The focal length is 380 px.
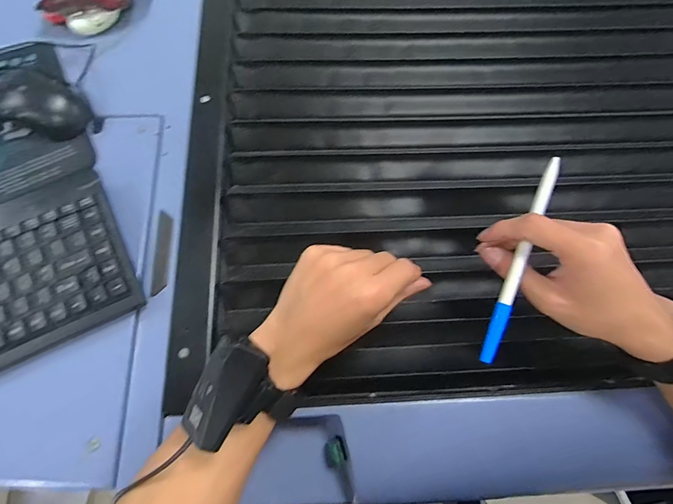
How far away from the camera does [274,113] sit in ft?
1.434

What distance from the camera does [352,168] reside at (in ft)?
1.396

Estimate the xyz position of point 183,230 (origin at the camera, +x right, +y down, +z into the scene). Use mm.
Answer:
(-151, -21, 381)

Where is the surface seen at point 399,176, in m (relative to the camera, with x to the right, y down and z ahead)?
(0.070, -0.084, 0.430)

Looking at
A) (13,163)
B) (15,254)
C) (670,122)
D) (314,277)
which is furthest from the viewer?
(670,122)

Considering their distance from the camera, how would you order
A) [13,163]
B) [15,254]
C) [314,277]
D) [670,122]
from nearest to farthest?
[314,277]
[15,254]
[13,163]
[670,122]

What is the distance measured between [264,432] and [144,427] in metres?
0.113

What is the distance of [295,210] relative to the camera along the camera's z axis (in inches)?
16.26

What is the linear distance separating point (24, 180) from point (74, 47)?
19.1cm

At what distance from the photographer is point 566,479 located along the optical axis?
0.357m

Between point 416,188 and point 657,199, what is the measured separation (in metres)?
0.264

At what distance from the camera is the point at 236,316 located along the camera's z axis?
37.0cm

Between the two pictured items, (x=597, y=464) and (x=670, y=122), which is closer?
(x=597, y=464)

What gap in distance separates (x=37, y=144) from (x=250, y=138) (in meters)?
0.224

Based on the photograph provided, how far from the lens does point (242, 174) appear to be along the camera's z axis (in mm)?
411

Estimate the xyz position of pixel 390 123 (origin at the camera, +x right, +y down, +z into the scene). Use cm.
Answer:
(6.3, -14.8, 44.3)

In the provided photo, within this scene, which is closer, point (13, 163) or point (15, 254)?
point (15, 254)

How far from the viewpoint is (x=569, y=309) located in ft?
0.961

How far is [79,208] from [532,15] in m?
0.578

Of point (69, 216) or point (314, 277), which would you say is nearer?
point (314, 277)

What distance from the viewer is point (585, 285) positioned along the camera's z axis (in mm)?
280

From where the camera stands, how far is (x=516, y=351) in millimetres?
349

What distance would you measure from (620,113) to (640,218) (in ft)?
0.438
